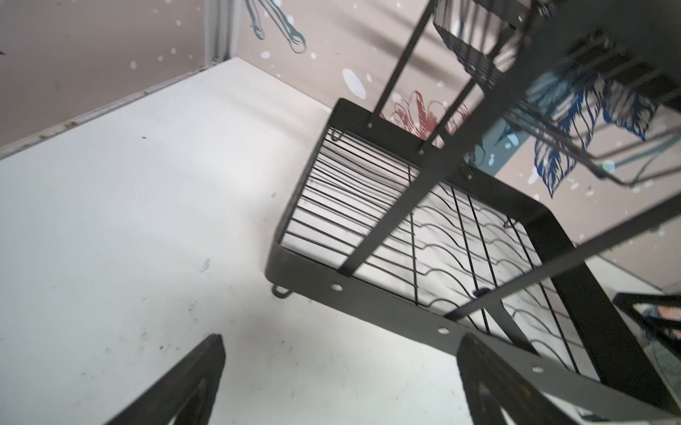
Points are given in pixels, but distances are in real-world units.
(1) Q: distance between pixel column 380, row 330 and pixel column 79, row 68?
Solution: approximately 44.8 cm
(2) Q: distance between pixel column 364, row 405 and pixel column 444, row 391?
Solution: approximately 8.7 cm
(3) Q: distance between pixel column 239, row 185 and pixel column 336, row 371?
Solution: approximately 20.7 cm
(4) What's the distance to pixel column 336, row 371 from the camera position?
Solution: approximately 20.1 cm
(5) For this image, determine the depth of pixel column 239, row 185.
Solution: approximately 28.0 cm
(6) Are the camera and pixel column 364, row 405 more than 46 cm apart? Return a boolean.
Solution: false
